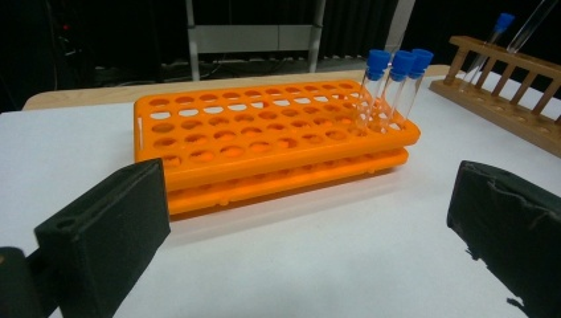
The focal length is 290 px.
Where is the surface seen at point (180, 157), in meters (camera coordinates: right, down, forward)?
(-0.072, -0.002, 0.206)

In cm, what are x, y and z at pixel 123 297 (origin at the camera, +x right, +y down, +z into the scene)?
(-3.7, 3.2, 6.7)

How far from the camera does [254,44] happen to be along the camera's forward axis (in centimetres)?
172.4

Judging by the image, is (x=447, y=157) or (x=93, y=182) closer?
(x=93, y=182)

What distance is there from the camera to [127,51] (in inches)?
61.76

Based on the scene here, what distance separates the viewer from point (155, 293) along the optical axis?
17.5 cm

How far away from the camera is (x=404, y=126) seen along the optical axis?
0.270 metres

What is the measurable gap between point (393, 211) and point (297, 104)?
0.443 ft

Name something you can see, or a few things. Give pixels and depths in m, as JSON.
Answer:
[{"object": "orange rack", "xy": [265, 142], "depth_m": 0.229}]

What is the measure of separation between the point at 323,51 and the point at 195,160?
2384 millimetres

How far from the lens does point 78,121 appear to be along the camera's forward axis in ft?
1.027

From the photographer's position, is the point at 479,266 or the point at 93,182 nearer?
the point at 479,266

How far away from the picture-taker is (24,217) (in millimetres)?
209

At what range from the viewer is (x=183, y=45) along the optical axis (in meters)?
2.054

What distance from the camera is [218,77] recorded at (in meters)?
1.939

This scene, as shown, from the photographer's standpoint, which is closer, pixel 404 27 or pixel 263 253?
pixel 263 253

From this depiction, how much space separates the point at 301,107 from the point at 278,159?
0.276ft

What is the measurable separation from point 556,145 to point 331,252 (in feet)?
1.103
